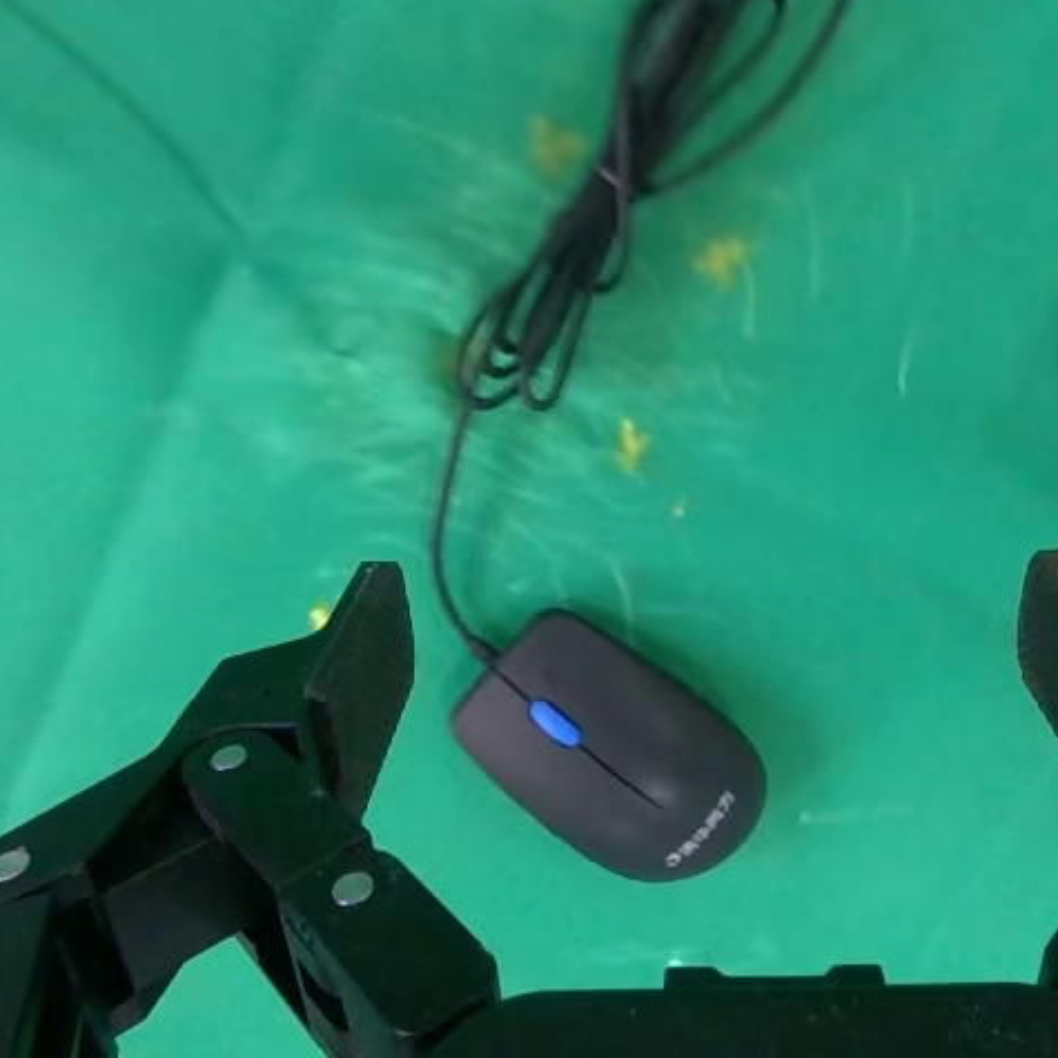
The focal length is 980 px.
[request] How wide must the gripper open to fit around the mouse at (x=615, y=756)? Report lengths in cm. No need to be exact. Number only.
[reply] 6
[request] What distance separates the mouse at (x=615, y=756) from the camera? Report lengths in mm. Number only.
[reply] 285
